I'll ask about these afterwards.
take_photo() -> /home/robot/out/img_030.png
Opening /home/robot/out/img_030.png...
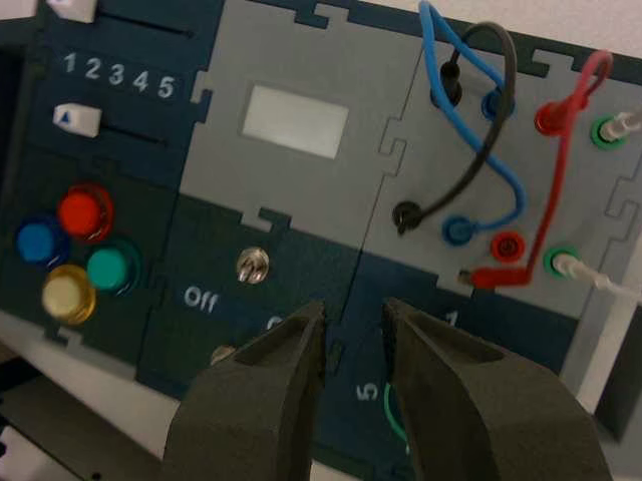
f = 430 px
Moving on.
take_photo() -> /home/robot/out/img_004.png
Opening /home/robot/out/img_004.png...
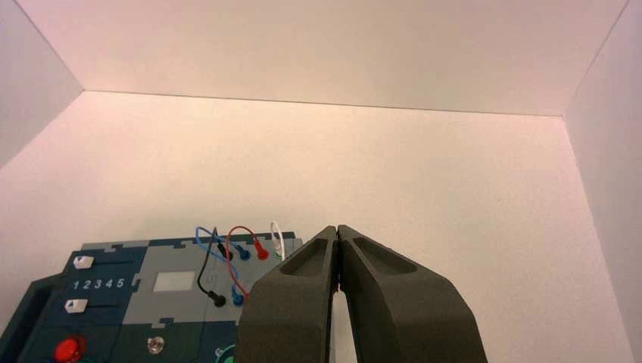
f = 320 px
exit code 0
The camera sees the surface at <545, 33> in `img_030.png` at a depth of 18.5 cm.
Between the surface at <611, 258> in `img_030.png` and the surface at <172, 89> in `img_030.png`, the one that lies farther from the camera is the surface at <172, 89> in `img_030.png`.
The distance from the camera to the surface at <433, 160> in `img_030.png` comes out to 18.9 cm.
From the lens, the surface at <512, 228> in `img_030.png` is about 18.2 cm away.
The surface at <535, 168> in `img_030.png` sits 17.9 cm from the camera.
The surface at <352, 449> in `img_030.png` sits 20.6 cm from the camera.
